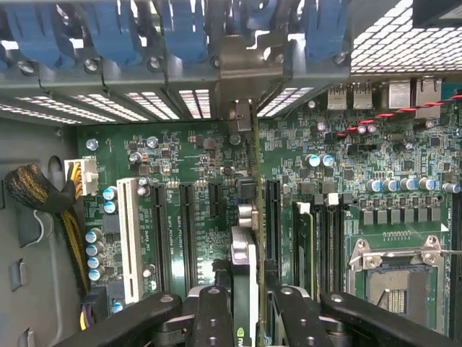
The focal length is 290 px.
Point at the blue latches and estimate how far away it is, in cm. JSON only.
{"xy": [181, 30], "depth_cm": 7.9}
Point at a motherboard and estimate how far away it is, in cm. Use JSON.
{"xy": [181, 160], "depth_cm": 20.3}
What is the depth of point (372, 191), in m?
0.208
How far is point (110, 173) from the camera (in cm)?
20.1
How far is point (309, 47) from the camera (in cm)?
8.7
